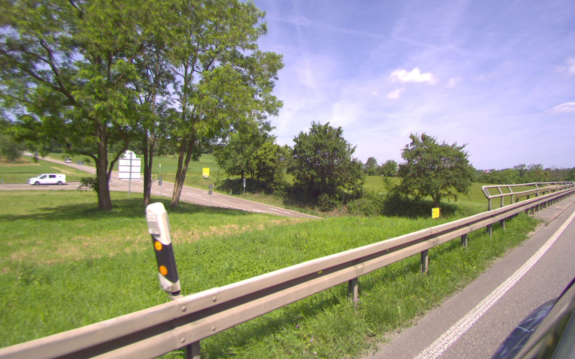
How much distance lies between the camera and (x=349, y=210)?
40423 mm

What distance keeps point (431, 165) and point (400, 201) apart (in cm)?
647

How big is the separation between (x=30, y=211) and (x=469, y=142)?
3921 centimetres

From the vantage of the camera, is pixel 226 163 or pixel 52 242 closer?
pixel 52 242

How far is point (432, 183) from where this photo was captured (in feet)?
99.8

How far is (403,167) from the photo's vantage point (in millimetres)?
33124

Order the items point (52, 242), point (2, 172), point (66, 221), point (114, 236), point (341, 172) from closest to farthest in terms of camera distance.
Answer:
point (52, 242), point (114, 236), point (66, 221), point (341, 172), point (2, 172)

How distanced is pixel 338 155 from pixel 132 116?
28.9 meters

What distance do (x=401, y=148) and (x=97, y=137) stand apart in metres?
28.9

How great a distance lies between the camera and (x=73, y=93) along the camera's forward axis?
443 inches

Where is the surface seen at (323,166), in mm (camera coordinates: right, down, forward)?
(5013, -1723, 43257)

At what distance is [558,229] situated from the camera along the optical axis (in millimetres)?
9216

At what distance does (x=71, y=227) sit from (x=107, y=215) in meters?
5.07

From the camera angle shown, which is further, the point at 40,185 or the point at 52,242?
the point at 40,185

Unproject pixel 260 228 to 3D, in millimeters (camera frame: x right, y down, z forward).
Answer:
(-1004, 1752, 11404)

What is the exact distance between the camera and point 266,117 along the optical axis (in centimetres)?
1918

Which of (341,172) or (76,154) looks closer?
(76,154)

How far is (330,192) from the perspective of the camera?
42.6m

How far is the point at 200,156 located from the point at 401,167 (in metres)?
21.2

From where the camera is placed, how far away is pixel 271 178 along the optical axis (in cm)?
5228

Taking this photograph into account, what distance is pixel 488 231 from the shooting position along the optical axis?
311 inches

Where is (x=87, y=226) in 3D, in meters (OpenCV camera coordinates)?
(-7.70, 1.76, 11.62)

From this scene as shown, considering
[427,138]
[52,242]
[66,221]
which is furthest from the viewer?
[427,138]
